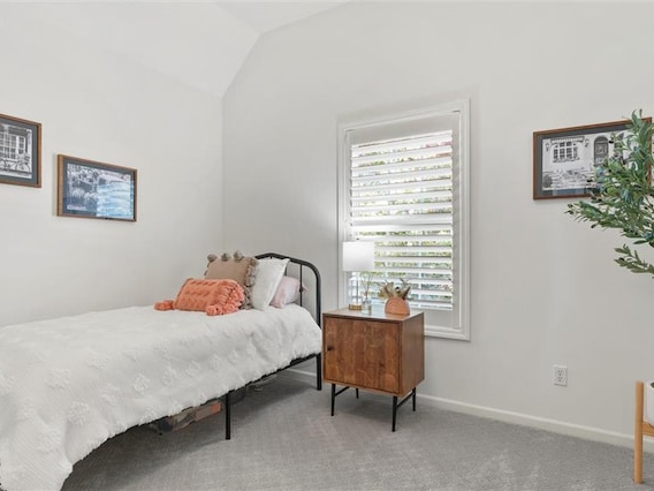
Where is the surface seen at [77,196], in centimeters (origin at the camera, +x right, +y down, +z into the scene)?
(-178, -35, 300)

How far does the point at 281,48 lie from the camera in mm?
3829

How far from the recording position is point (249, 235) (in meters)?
4.04

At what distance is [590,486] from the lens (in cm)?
206

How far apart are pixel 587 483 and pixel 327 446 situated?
4.32 ft

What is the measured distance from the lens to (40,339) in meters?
2.01

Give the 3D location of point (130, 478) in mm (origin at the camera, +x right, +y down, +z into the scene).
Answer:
(-974, 1157, 2087)

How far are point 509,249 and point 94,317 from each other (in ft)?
8.81

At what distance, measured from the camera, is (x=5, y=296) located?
2.61 metres

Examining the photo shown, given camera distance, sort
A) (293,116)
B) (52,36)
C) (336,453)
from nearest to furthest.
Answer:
(336,453)
(52,36)
(293,116)

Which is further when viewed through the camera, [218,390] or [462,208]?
[462,208]

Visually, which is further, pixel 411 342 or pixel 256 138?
pixel 256 138

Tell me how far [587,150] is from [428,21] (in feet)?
4.72

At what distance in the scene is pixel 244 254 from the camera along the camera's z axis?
408cm

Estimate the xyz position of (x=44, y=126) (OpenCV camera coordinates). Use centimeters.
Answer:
(-191, -80, 283)

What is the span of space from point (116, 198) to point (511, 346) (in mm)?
3076

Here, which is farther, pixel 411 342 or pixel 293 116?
pixel 293 116

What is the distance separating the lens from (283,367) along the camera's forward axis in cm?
296

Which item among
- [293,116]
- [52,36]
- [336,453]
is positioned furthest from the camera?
[293,116]

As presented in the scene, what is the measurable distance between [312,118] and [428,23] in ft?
3.77

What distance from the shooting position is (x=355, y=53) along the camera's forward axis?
11.2 feet

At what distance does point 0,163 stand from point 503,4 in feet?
11.1

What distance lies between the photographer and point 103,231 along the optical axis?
319 centimetres
